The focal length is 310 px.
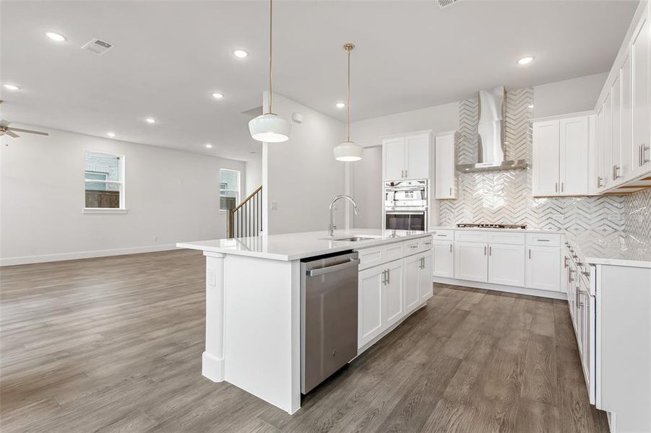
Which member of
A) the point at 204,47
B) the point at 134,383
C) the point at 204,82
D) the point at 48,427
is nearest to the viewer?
the point at 48,427

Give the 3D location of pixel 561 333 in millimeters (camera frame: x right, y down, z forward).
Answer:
(2159, 1076, 2816)

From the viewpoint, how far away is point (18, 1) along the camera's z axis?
2590 mm

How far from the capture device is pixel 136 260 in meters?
6.92

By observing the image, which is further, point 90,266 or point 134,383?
point 90,266

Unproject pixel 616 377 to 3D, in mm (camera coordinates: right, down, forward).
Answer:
(1475, 814, 1557)

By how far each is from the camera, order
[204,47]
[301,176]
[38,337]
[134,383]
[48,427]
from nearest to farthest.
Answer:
[48,427] < [134,383] < [38,337] < [204,47] < [301,176]

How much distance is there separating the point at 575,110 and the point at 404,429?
15.3 ft

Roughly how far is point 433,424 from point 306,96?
4409 mm

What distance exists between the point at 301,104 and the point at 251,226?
368 cm

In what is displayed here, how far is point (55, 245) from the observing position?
21.9 feet

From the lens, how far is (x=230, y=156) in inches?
391

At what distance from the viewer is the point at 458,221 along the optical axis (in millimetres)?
5066

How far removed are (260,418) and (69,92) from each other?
5.39m

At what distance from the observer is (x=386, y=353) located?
247 centimetres

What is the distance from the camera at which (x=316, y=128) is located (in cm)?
549

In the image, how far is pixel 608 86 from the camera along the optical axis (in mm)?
2762

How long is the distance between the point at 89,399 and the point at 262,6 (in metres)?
3.18

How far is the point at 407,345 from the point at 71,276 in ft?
18.4

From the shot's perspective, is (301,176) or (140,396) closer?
(140,396)

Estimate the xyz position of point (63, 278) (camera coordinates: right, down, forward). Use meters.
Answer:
(-4.29, 1.02, 5.03)

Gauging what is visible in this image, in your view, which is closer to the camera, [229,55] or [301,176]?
[229,55]

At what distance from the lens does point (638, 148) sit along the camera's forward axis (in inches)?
74.8
